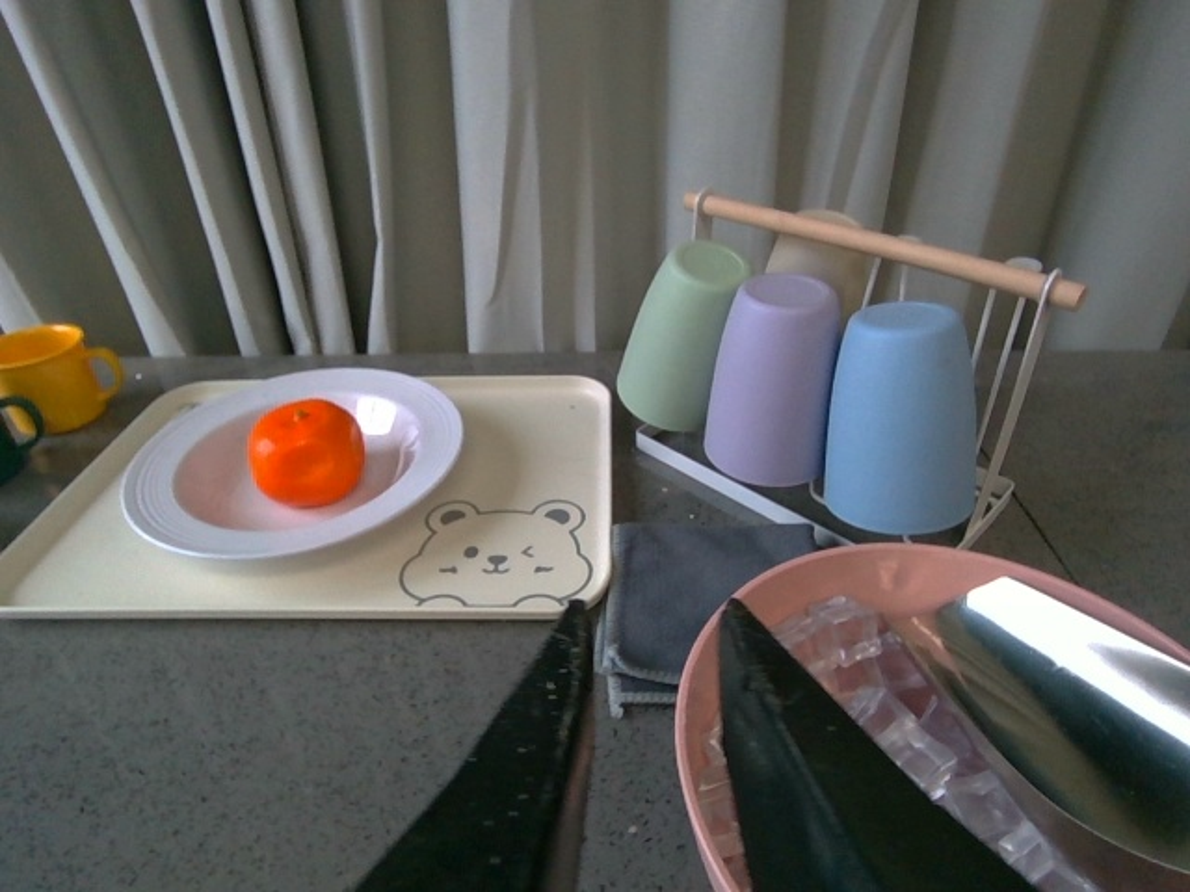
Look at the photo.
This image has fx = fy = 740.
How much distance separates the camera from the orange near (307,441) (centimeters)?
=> It's about 47.1 centimeters away.
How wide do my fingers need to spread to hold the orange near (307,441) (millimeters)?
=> My estimate is 71 millimeters.
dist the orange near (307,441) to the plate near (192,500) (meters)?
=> approx 0.086 meters
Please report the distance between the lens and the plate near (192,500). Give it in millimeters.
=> Depth: 476 millimeters.
